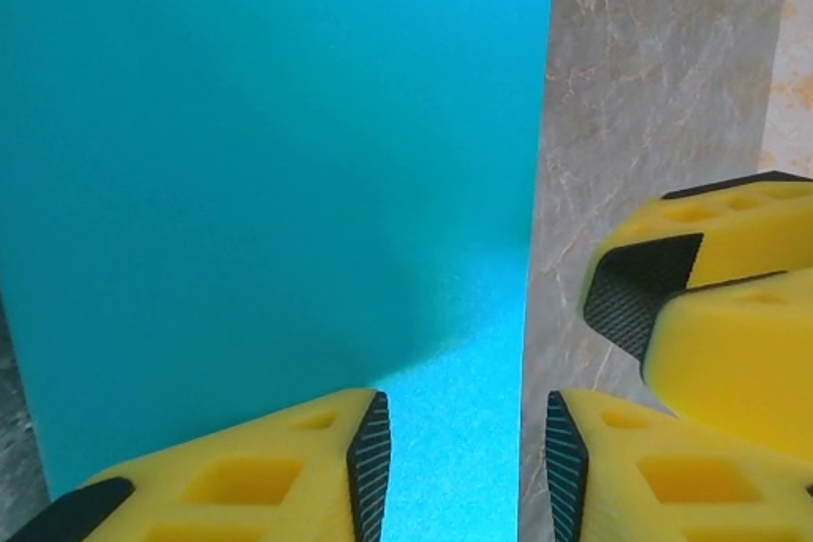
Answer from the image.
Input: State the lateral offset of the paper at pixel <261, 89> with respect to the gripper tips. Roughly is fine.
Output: Left by 25 millimetres.
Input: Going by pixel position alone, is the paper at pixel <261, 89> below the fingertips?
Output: No.
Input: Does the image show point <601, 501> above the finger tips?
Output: No.
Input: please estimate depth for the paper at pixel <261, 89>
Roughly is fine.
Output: 75 millimetres.
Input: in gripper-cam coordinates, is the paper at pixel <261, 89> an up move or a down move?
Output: Up.
